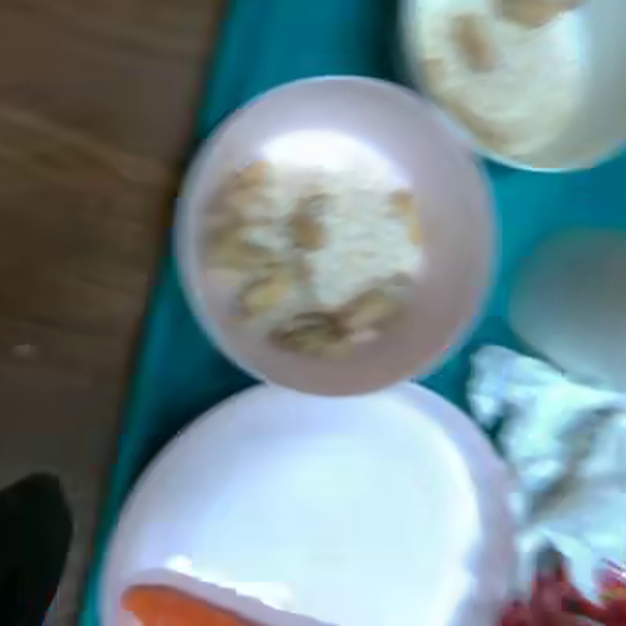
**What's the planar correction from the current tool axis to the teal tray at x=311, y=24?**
left 1.9 cm, up 6.3 cm

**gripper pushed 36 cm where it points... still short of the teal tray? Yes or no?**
no

